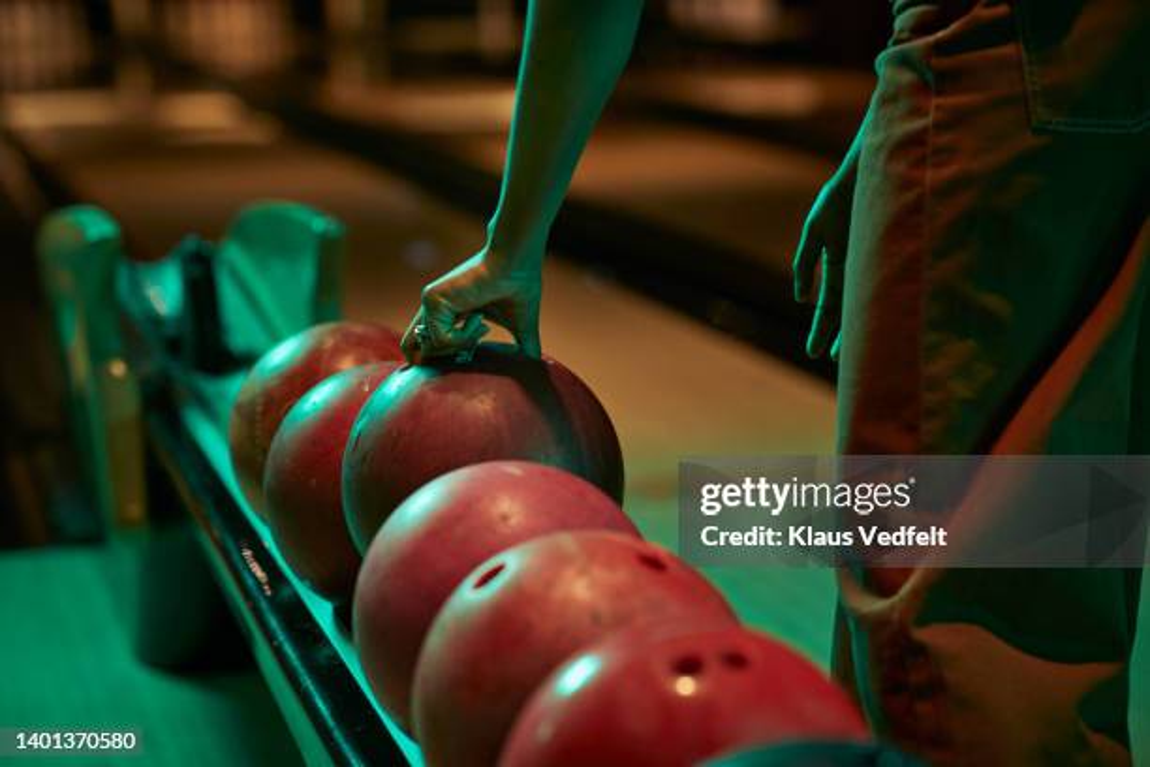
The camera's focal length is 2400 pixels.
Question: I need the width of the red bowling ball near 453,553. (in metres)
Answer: 0.20 m

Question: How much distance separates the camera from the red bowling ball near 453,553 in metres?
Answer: 1.75 m

